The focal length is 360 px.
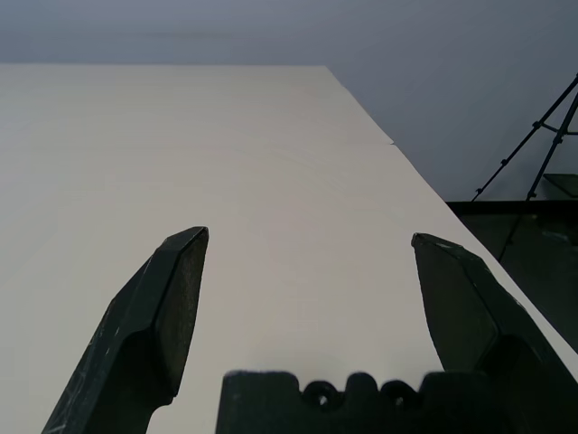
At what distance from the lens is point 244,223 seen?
306 millimetres

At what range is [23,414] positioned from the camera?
0.571ft

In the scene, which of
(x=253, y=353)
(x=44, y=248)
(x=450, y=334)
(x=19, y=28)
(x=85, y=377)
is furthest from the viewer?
(x=19, y=28)

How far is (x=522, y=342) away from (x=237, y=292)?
0.18m

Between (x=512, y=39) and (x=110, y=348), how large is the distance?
1324mm

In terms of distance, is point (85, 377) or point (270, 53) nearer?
point (85, 377)

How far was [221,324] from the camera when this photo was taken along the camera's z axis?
8.47 inches

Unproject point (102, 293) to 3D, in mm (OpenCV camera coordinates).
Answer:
(-126, 53, 245)

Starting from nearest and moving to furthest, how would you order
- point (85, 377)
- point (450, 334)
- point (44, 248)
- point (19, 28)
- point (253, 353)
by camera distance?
point (85, 377)
point (450, 334)
point (253, 353)
point (44, 248)
point (19, 28)

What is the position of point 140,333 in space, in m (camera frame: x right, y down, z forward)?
(-0.028, 0.022, 0.068)

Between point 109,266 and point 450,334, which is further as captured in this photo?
point 109,266

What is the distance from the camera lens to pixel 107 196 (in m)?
0.36

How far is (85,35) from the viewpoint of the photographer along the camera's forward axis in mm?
828

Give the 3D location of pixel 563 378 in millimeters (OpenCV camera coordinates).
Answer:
(51, 30, 65)

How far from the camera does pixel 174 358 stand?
82 millimetres

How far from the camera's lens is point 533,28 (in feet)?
3.38

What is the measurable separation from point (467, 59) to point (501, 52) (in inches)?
4.35

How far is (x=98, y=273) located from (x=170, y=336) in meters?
0.21

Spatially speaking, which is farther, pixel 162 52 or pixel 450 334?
pixel 162 52

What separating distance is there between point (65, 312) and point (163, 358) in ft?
0.65

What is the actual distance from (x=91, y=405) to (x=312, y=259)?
0.695 feet

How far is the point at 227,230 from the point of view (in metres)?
0.30

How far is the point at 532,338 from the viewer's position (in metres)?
0.07
